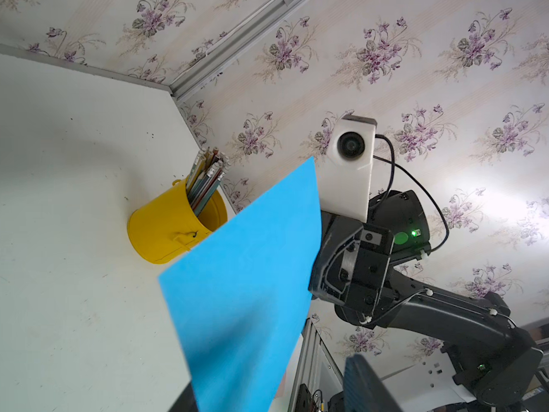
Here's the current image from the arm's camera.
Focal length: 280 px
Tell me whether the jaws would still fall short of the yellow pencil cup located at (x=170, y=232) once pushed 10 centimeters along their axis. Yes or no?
yes
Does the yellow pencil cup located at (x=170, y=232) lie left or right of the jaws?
left
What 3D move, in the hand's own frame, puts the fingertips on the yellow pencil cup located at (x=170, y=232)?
16.5 centimeters to the left, 11.5 centimeters down, 27.6 centimeters forward
